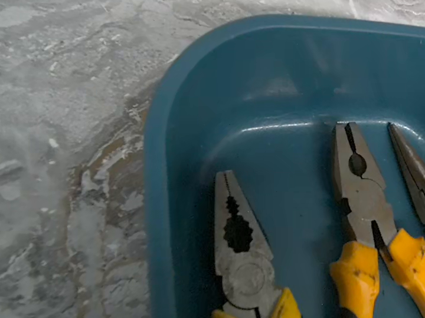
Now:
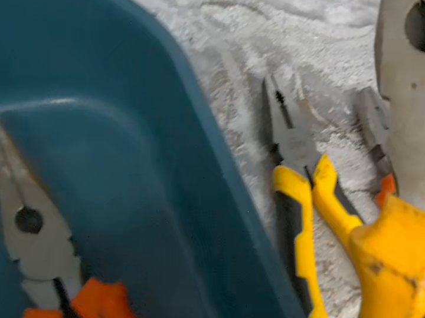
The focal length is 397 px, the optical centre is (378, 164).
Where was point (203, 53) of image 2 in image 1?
out of view
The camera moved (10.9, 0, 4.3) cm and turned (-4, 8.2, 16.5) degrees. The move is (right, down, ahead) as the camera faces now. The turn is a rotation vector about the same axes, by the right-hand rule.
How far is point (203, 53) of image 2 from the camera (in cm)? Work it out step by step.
Same point in image 1: out of view, so can't triangulate
Estimated depth ~ 22.3 cm
